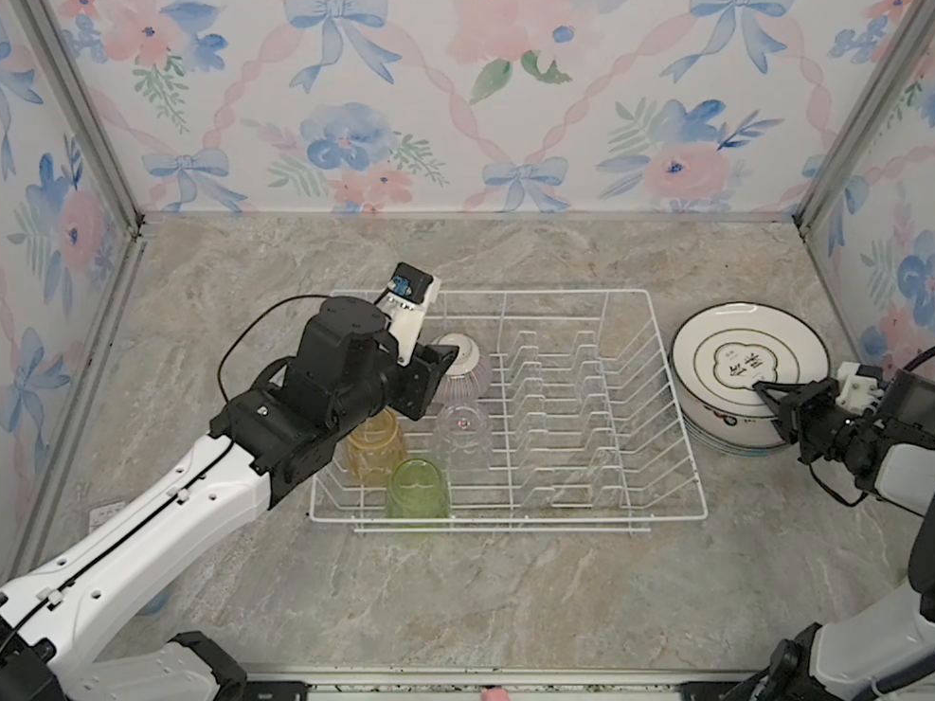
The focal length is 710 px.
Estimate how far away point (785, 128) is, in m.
1.127
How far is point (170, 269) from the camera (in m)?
1.158
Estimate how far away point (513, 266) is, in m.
1.166
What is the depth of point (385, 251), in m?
1.182
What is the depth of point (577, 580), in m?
0.853
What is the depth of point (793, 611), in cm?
83.0
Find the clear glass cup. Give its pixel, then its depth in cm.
(462, 431), 85.4 cm
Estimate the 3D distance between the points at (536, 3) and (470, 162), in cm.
28.6
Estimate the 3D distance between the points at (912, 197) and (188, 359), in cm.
108.0
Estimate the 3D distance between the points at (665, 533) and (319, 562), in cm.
43.1
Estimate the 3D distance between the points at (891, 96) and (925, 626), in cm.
81.1
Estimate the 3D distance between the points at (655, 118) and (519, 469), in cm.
59.5
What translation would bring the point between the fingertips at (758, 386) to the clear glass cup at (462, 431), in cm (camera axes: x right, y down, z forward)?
-40.1, 4.1, -9.5
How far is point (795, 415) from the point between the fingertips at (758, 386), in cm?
10.3
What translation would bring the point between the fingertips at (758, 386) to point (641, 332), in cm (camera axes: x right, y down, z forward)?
-14.9, -7.1, 2.5
